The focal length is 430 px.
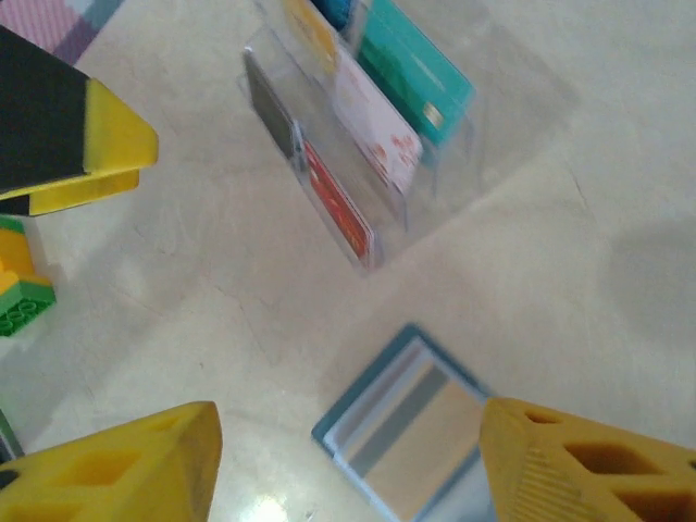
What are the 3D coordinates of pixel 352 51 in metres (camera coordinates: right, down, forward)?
(0.006, -0.130, 0.262)

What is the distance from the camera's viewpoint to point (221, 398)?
32.5 cm

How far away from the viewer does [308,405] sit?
302 millimetres

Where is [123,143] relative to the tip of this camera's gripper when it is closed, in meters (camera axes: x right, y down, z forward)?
(-0.088, -0.082, 0.074)

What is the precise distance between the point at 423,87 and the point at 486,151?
10.1cm

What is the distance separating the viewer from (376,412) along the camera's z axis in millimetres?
274

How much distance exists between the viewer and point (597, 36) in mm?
298

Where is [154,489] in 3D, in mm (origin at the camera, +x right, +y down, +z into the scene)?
(-29, 35, 65)

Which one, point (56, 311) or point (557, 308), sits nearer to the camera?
point (557, 308)

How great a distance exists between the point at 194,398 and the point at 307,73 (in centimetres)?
25.8

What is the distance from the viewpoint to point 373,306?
304 mm

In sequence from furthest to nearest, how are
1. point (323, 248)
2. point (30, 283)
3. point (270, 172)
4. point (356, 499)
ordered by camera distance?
1. point (30, 283)
2. point (270, 172)
3. point (323, 248)
4. point (356, 499)

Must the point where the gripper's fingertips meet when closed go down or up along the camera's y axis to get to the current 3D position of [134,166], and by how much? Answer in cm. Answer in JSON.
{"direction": "up", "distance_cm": 7.4}

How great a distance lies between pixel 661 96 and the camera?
0.275 metres

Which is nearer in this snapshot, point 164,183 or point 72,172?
point 72,172

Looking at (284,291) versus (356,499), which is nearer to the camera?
(356,499)

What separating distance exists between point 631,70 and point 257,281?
11.98 inches

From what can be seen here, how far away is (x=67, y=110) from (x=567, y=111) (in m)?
0.294

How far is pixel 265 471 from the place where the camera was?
300mm

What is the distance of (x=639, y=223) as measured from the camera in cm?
26.1

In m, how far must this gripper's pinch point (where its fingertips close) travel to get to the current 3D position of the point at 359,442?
0.197

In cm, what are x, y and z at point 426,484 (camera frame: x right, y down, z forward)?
(5.0, 13.3, 25.5)

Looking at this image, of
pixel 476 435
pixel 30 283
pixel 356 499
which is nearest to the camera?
pixel 476 435

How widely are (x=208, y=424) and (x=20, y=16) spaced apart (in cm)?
61.7

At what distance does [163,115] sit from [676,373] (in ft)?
1.500

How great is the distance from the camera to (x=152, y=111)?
1.399 ft

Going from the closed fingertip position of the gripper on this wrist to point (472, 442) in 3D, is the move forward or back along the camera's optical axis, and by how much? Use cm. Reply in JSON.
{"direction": "forward", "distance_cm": 16.0}
